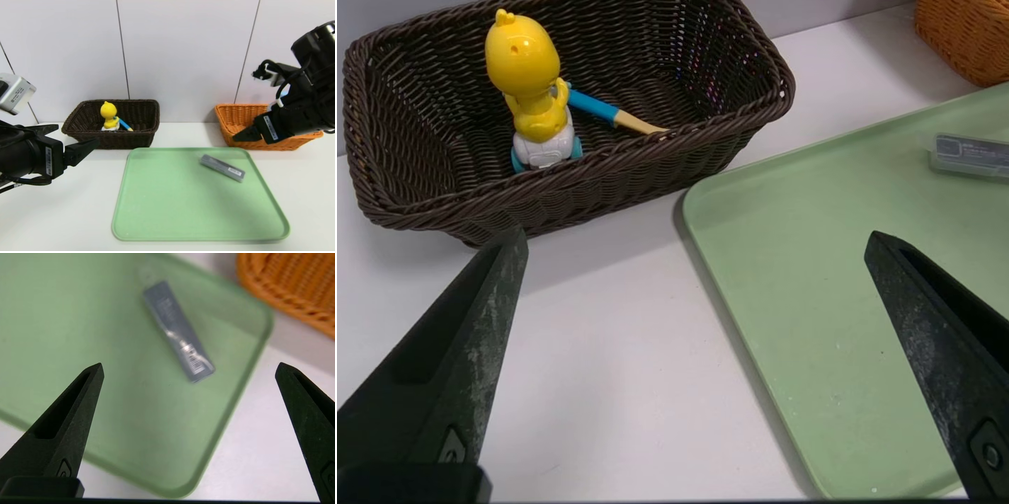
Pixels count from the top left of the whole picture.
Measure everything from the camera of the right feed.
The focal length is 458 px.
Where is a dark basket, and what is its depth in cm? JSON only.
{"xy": [579, 177], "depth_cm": 28.6}
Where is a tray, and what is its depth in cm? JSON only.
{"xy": [833, 297], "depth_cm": 33.6}
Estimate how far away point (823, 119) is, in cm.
43.4
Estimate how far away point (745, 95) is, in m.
0.357
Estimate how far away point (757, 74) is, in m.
0.339
